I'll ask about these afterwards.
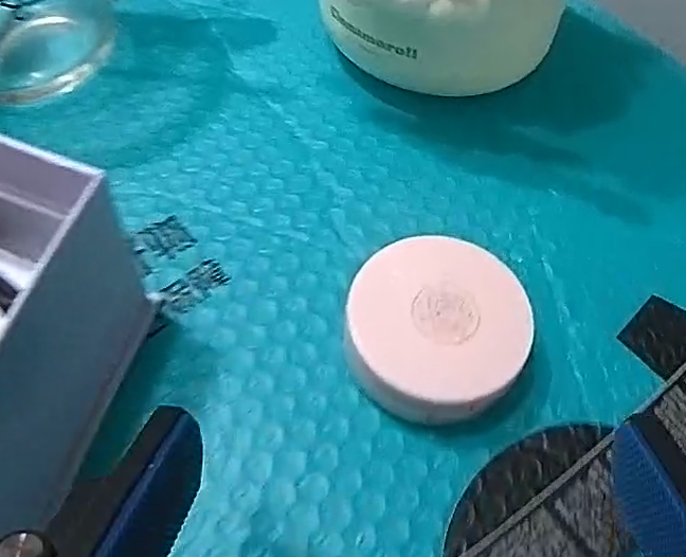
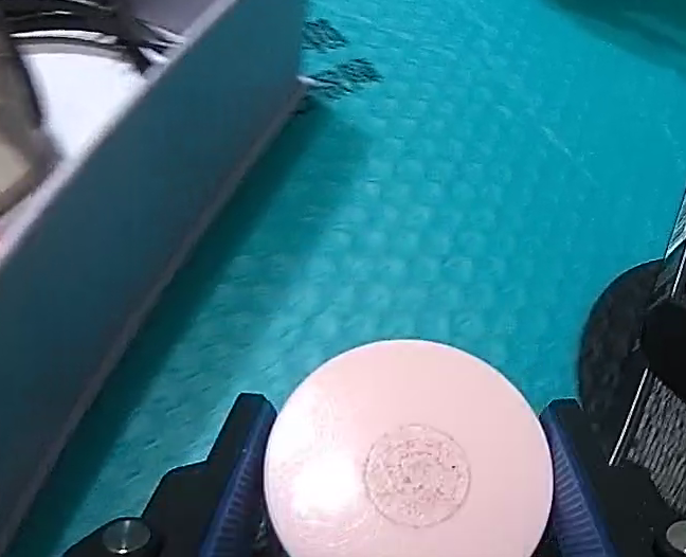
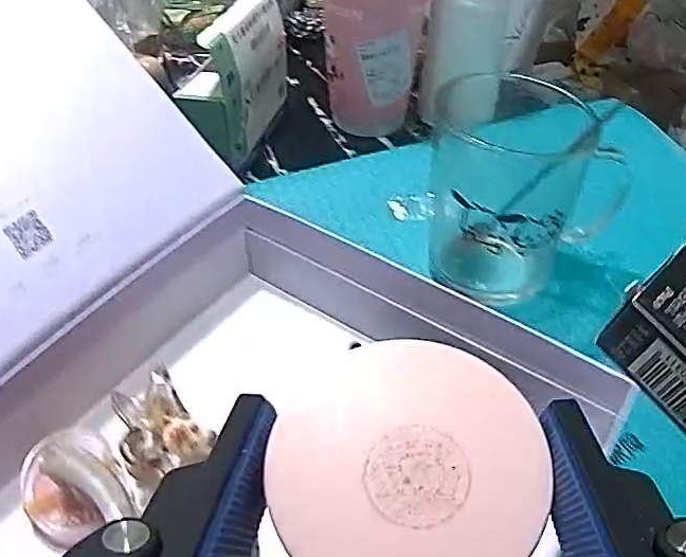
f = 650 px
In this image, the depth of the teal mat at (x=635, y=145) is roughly 0.487 m.
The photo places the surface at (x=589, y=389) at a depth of 0.271 m.
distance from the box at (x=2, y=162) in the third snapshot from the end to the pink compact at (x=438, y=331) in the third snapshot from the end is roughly 0.124 m
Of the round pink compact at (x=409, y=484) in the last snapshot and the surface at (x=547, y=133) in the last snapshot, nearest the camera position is the round pink compact at (x=409, y=484) in the last snapshot.
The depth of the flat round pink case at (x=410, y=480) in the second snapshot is 0.103 m.
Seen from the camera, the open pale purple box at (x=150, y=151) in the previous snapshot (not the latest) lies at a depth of 0.118 m.
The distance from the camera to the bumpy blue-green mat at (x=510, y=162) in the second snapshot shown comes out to 0.182 m.
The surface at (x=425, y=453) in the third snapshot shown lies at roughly 0.106 m from the camera.
